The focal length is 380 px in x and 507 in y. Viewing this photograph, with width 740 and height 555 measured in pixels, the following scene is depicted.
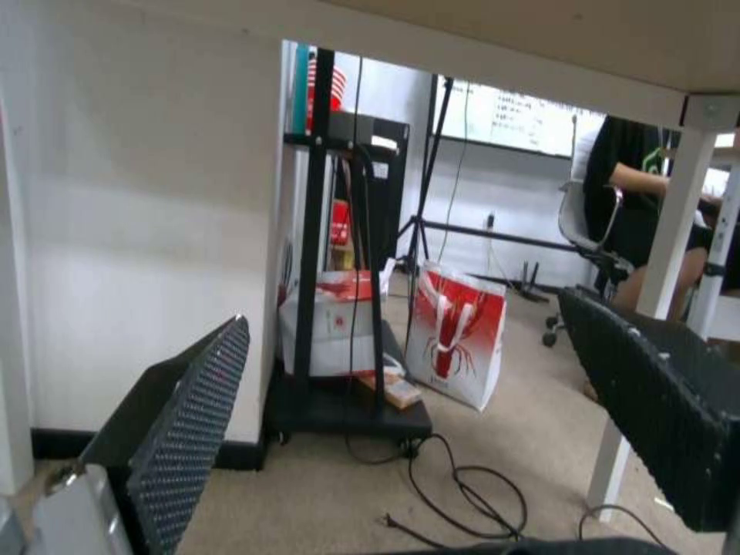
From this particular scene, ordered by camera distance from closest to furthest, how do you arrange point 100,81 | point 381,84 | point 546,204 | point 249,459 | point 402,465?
point 100,81 → point 249,459 → point 402,465 → point 381,84 → point 546,204

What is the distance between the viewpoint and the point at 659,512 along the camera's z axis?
91.8 cm

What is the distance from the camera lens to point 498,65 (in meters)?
0.63

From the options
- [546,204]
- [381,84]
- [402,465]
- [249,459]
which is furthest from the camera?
[546,204]

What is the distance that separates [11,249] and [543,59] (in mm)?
935

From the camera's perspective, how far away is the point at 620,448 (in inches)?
33.06

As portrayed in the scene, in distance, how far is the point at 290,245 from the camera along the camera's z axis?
116.1 centimetres

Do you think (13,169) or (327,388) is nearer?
(13,169)

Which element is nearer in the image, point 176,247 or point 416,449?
point 176,247

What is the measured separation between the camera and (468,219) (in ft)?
9.82

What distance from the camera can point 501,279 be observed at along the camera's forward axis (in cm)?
307.2

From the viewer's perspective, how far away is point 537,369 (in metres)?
1.66

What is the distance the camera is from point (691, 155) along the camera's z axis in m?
0.72

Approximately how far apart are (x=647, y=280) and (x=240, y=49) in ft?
2.95

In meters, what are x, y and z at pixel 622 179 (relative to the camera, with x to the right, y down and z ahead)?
(1.157, -0.356, 1.707)

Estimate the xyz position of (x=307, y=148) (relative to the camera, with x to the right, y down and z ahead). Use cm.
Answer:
(-15.7, -24.8, 92.4)

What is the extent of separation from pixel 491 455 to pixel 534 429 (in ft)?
0.81

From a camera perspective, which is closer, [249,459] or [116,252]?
[116,252]

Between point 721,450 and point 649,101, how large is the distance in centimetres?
80.4

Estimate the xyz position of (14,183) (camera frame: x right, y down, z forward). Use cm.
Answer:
(-64.4, -13.4, 66.5)

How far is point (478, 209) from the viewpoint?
2.99 metres

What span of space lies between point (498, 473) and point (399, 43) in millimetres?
818

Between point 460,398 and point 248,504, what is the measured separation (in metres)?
0.76
